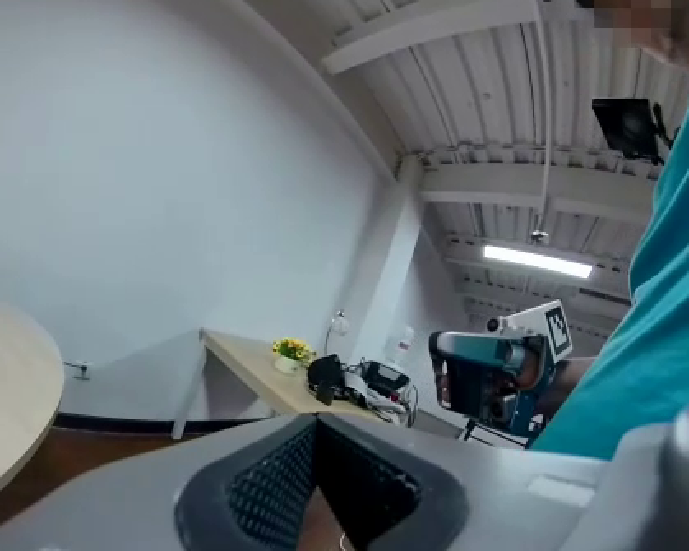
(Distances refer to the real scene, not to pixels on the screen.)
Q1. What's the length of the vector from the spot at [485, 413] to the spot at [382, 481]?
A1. Around 22.5 centimetres.

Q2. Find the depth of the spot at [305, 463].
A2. Roughly 8.4 centimetres from the viewpoint.

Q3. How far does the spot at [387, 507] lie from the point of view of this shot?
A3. About 6.1 centimetres.

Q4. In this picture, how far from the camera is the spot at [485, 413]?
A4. Depth: 22.9 centimetres.

